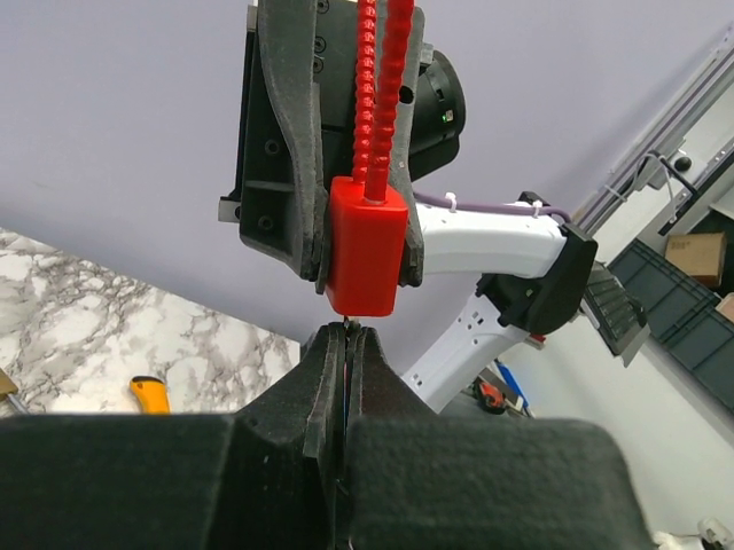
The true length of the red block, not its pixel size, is 30 millimeters.
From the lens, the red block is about 111 millimeters away.
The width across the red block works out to 17 millimeters.
